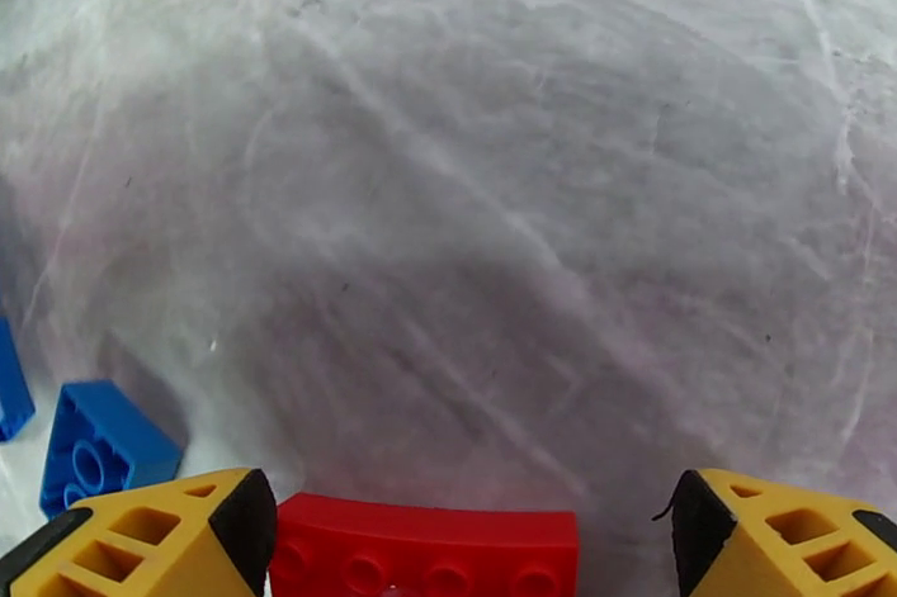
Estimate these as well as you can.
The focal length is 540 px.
Does the blue lego at column 107, row 448 appear on the left or right relative to the tool tip?
Left
How much should the end effector move right or left, up or down, and forward or back to get to the red lego at column 350, row 560?
Left 0.024 meters; down 0.008 meters; back 0.010 meters
Forward gap along the tool axis between gripper tips and the blue lego at column 107, row 448?
0.008 meters
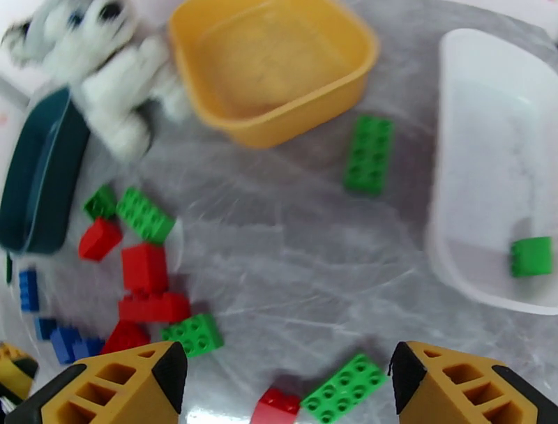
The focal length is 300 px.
Does the green lego at column 357, row 380 appear on the left or right relative to the tool tip?
Right
How much should the end effector move right or left, up or down, and forward or back to get to the white tray at column 494, row 192?
Right 0.187 meters; up 0.004 meters; forward 0.141 meters
Forward gap along the tool axis between gripper tips and the green brick at column 198, row 335?
0.091 meters
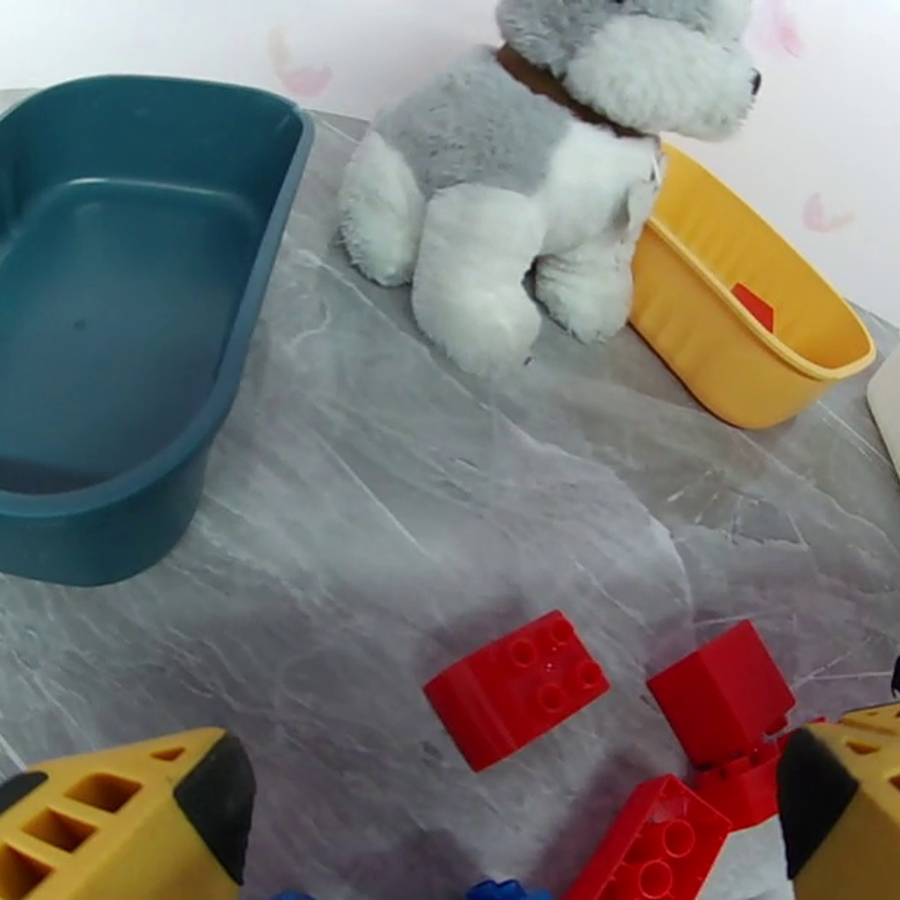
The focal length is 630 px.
Does the square red lego at column 660, row 848 appear on the left or right relative to the tool tip?
Right
How much should the end effector move right or left, up or down, and forward or back to get to the yellow tray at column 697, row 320?
Right 0.092 meters; up 0.009 meters; forward 0.248 meters
Forward gap along the tool axis between gripper tips and the square red lego at column 660, row 848?
0.027 meters
